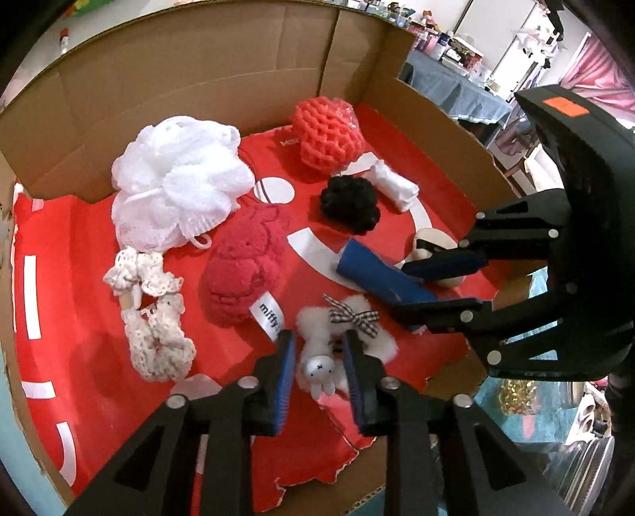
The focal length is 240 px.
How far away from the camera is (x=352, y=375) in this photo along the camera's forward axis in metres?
0.090

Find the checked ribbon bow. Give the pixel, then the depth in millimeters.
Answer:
(358, 317), 134 millimeters

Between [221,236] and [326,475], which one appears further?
[221,236]

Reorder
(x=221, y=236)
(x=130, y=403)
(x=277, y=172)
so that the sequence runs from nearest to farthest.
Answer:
(x=130, y=403)
(x=221, y=236)
(x=277, y=172)

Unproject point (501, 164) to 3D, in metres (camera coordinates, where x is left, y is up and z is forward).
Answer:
(-1.843, 1.111, 1.731)

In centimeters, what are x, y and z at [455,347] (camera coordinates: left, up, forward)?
(-9.9, -5.2, 15.1)

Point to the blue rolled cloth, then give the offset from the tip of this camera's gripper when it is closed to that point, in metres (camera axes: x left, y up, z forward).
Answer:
(377,278), offset (-0.037, 0.033, 0.018)

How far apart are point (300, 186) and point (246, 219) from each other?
0.253 feet

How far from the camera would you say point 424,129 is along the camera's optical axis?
0.631 feet

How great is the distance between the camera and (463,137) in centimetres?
16.3

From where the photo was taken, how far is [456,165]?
0.186m

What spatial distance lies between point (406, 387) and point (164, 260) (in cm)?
15.2

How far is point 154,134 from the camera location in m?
0.094

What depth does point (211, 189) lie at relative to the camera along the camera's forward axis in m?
0.117

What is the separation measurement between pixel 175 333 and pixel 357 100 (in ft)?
0.935

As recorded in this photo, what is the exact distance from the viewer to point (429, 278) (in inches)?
5.95

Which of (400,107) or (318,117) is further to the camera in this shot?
(400,107)

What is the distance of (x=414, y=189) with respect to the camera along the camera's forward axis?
18.5 centimetres

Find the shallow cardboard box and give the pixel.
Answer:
(199, 79)

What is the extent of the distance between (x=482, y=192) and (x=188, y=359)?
0.834 ft
